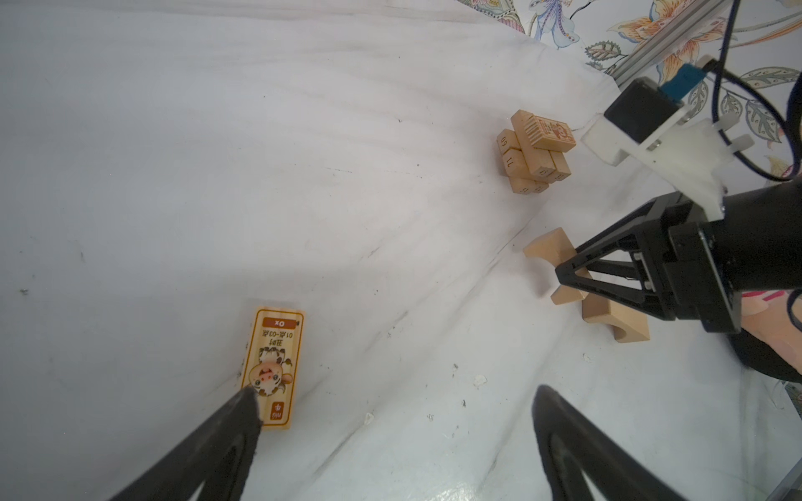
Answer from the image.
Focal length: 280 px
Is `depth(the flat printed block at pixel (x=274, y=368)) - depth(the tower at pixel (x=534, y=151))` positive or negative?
negative
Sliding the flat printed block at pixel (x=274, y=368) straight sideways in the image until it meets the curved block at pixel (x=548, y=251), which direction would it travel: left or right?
right
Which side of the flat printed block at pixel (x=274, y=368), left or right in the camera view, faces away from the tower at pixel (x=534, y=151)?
left
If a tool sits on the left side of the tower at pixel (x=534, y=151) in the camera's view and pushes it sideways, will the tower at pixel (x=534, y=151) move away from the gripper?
yes
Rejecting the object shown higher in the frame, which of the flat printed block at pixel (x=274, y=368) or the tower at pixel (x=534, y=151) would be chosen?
the flat printed block
